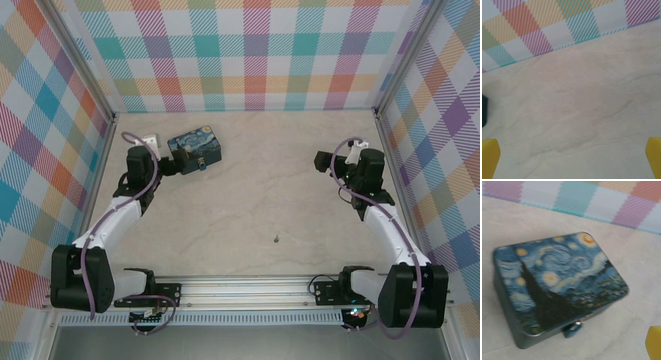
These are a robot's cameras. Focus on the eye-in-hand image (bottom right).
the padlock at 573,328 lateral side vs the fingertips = Right.
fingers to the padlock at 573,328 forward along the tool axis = 12.7 centimetres.
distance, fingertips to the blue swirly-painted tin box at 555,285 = 14.8 centimetres.
